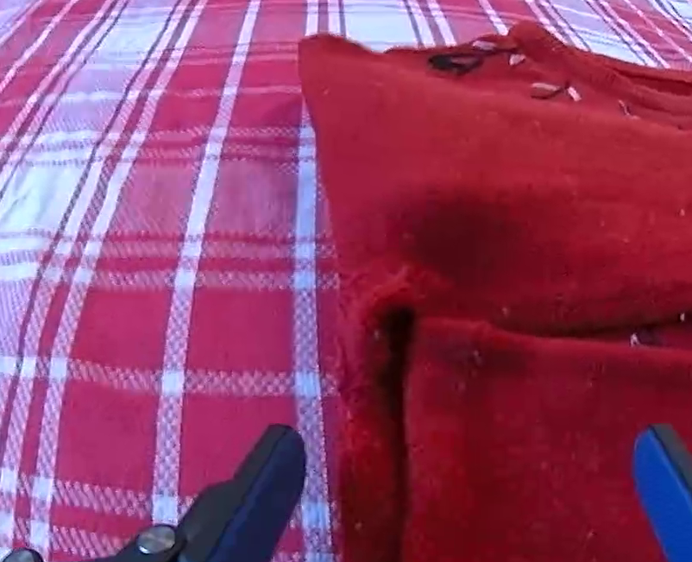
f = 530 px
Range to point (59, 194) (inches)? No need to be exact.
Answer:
8
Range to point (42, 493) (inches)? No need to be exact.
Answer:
5
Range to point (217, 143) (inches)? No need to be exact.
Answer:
9
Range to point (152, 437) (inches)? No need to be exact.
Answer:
6
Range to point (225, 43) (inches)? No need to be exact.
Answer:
12
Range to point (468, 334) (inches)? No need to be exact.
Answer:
6
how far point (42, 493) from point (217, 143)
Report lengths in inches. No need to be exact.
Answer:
6
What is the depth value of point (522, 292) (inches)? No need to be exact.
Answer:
6
